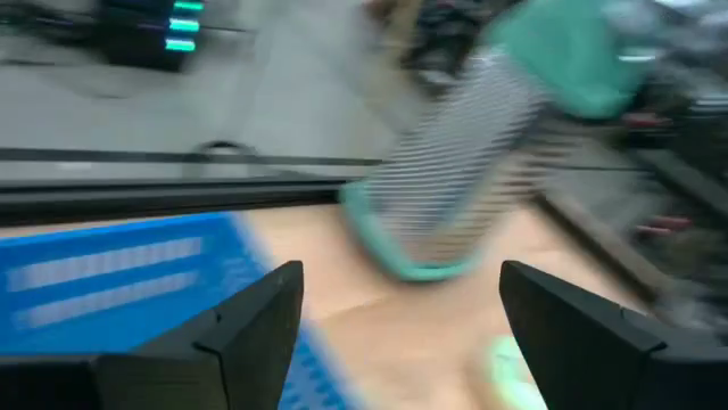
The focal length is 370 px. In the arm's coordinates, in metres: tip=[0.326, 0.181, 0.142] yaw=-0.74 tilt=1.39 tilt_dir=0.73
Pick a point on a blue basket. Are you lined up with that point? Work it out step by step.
Blue basket: pixel (107, 285)
Where the gripper would land if lowered vertically: below the image
Gap right in the image: about -0.099 m
Gap up in the image: about 0.055 m
Image right, in the arm's axes = (cos(yaw), sin(yaw)) = (cos(-0.74), sin(-0.74)) = (0.738, -0.674)
Image up, in the arm's axes = (-sin(yaw), cos(yaw)) = (0.674, 0.738)
Move = gap right * image right + gap up * image up = -0.099 * (0.738, -0.674) + 0.055 * (0.674, 0.738) = (-0.036, 0.107) m
Goal = tip + move = (0.326, 0.181) + (-0.036, 0.107) = (0.290, 0.288) m
Distance to move = sqrt((-0.036)^2 + 0.107^2) = 0.113 m
Lined up (within 0.02 m)? 0.113 >= 0.02, so no
